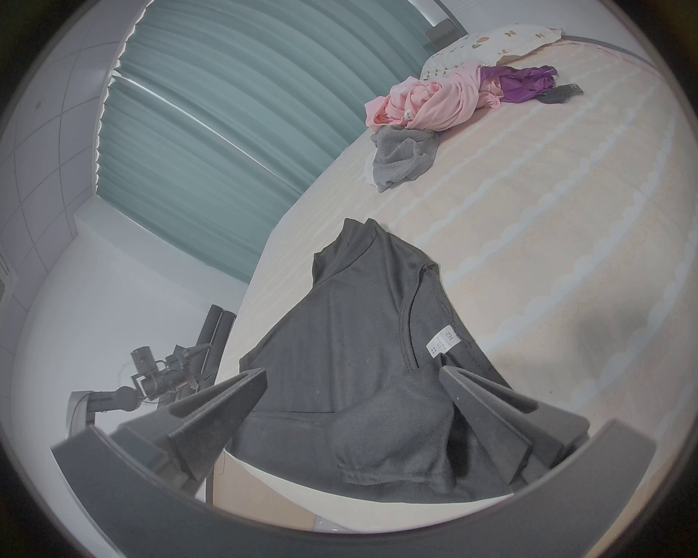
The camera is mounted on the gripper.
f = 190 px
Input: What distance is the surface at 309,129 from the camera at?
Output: I'd say 1.159 m.
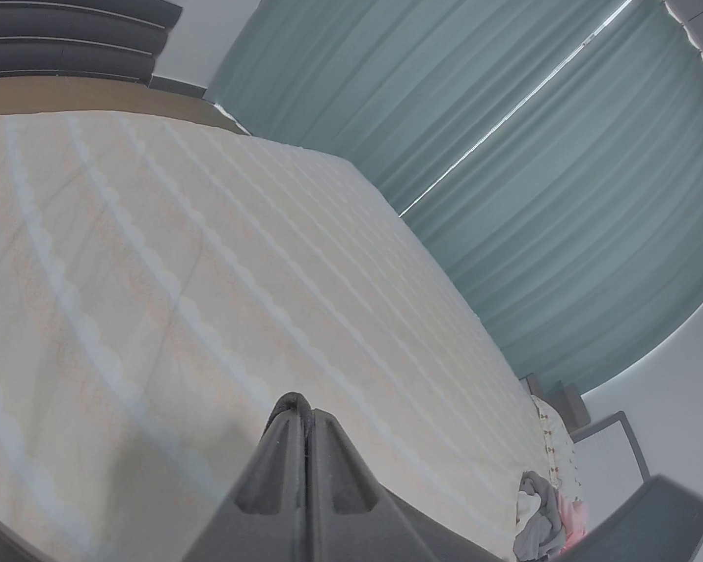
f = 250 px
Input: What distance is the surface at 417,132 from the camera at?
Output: I'd say 1.201 m.
